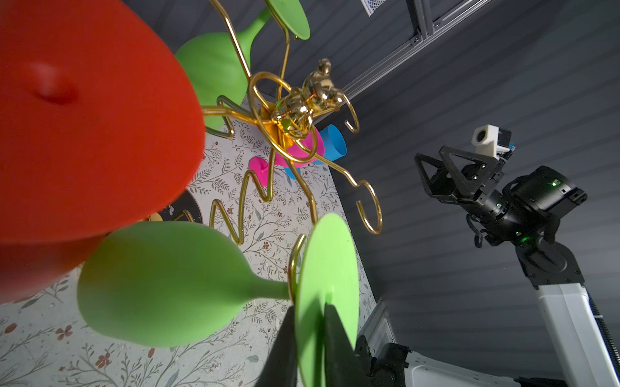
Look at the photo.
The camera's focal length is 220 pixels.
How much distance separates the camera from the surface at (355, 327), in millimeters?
134

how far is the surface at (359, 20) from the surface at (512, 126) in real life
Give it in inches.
19.4

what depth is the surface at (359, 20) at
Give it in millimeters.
559

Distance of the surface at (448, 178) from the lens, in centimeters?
42.2

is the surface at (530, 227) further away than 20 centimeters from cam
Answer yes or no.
yes

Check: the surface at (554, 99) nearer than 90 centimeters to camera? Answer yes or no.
yes

